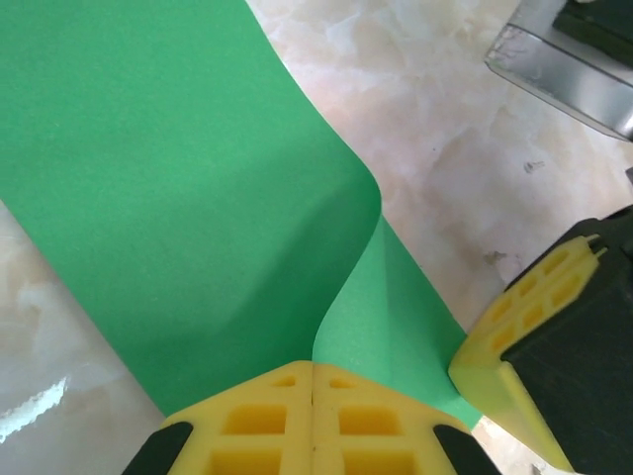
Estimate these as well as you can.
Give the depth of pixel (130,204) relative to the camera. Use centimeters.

About 10.8 centimeters.

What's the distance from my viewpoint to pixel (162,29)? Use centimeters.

About 12.2 centimeters.

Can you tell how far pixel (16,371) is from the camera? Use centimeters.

About 9.2 centimeters.

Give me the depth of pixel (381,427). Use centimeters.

About 7.2 centimeters.

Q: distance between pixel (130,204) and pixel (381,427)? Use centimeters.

About 8.6 centimeters.

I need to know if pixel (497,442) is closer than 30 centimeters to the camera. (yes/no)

Yes.

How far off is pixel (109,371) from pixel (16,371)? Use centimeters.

About 2.0 centimeters.

